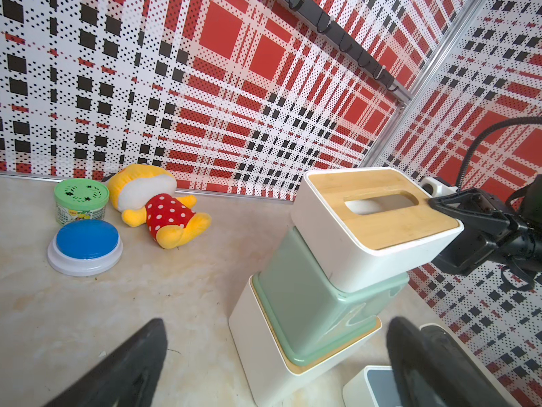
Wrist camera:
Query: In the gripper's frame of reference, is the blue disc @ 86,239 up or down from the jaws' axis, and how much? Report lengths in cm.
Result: 10.9 down
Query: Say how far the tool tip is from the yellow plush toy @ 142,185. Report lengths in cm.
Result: 40.9
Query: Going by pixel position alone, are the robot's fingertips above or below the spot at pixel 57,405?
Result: above
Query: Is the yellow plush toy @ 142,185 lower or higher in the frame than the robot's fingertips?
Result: higher
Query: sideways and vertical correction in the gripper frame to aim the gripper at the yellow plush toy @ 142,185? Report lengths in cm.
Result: 24.3 left, then 7.6 down
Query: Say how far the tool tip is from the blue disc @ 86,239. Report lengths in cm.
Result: 36.6
